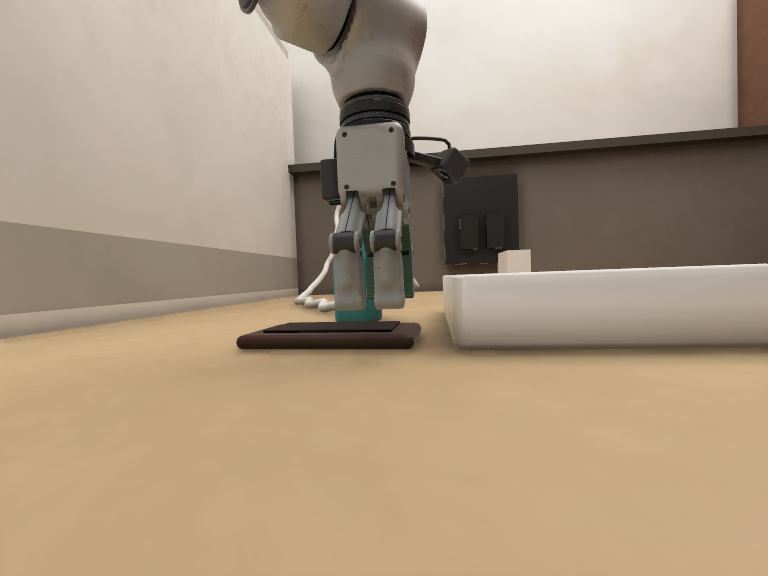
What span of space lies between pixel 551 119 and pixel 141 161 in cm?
146.1

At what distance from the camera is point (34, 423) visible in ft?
0.53

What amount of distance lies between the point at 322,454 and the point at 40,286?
1.965 ft

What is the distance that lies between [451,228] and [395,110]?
1039mm

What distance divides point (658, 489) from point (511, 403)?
0.228 feet

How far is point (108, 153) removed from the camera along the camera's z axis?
0.61 m

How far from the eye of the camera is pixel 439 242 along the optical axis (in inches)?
53.93

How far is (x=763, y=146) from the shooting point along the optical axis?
1.21 metres

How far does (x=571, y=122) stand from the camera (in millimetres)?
1458

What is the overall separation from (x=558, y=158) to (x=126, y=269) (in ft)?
4.43

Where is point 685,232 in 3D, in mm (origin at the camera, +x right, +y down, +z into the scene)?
(1053, -194, 1252)

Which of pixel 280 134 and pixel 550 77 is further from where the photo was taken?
pixel 550 77

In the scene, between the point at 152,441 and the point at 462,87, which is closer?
the point at 152,441

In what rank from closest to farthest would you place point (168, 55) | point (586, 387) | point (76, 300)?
1. point (586, 387)
2. point (76, 300)
3. point (168, 55)

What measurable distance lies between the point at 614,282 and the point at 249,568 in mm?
277

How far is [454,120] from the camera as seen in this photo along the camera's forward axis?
152.1 cm

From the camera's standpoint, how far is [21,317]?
0.48 metres

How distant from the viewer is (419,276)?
1.39 m

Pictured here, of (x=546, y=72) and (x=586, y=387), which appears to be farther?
(x=546, y=72)

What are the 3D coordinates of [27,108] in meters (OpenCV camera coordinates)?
(-0.490, -0.247, 0.493)

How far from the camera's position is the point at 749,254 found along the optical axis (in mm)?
1228

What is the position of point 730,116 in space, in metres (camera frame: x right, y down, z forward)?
(1.333, -0.660, 1.379)

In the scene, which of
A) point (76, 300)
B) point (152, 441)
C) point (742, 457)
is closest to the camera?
point (742, 457)
